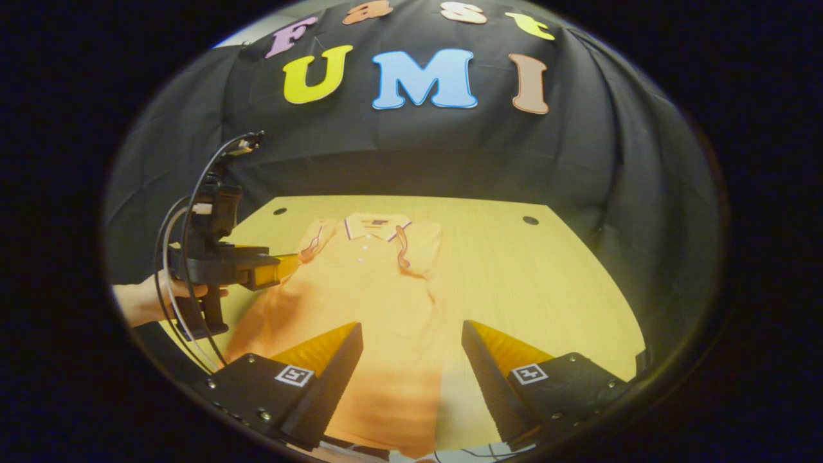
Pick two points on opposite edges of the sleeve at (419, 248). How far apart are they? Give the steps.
Physical size: about 9.0 cm
Edges: (397, 247), (439, 249)
Apparent size = sqrt((439 - 397)^2 + (249 - 247)^2) = 42 px
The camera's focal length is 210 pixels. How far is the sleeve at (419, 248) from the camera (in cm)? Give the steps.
Distance from the camera = focal length * physical size / apparent size = 210 * 9.0 / 42 = 45.0 cm
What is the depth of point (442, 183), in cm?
68.7
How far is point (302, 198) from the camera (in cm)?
72.5
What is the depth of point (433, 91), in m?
0.505
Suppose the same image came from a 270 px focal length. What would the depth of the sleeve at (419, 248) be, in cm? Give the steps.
Distance from the camera = focal length * physical size / apparent size = 270 * 9.0 / 42 = 57.9 cm
